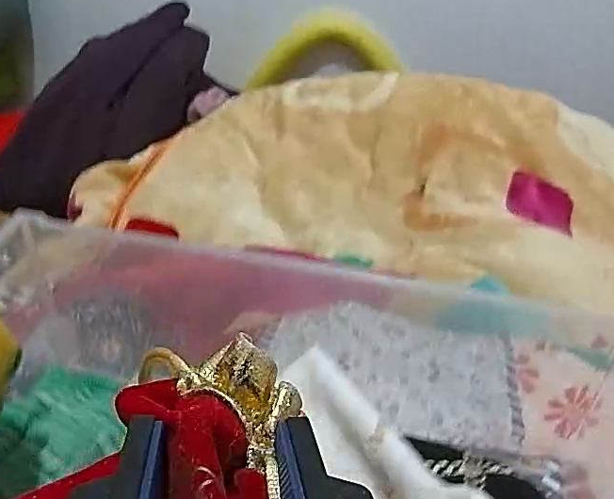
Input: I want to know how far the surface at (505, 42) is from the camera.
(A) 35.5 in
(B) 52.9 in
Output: B
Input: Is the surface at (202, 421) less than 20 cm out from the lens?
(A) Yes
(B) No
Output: A
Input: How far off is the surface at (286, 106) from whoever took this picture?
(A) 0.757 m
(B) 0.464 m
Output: A
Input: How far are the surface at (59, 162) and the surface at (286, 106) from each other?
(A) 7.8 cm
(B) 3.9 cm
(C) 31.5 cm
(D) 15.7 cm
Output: C
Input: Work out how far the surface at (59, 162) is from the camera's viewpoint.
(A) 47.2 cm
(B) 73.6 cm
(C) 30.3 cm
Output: B
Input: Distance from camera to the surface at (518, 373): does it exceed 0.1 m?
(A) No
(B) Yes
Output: B
